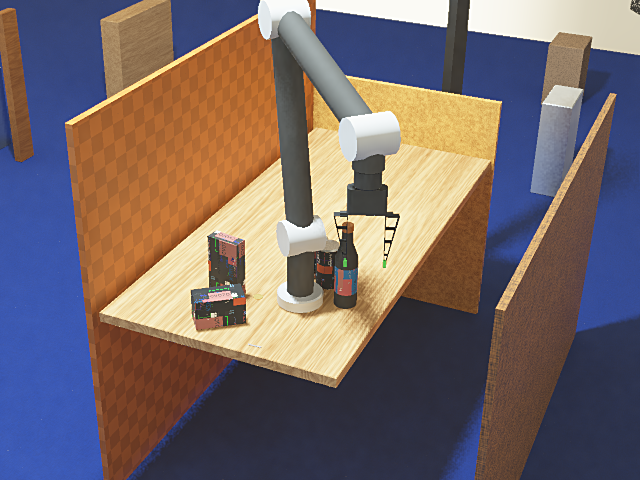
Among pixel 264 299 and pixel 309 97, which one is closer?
pixel 264 299

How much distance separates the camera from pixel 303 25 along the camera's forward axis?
229.8 cm

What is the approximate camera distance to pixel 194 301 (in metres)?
2.474

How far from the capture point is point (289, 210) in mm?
2489

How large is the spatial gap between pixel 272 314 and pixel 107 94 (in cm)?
319.3

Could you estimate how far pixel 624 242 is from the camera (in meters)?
4.244

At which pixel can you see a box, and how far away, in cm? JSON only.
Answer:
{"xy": [226, 260], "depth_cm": 259.7}

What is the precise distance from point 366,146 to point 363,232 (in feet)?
3.118

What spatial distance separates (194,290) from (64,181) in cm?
232.8

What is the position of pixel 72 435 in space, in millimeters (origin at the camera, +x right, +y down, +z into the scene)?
(-758, 599, 3093)

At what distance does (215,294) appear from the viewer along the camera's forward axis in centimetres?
250.4

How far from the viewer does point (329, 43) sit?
6499 millimetres

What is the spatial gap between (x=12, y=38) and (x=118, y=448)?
95.38 inches

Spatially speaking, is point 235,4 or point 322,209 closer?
point 322,209

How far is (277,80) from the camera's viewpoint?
2.400m

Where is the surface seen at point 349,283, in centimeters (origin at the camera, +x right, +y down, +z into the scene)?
(7.5, 11.1, 256.8)

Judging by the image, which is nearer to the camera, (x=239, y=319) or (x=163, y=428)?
(x=239, y=319)

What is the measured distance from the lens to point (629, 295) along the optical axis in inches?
152.50
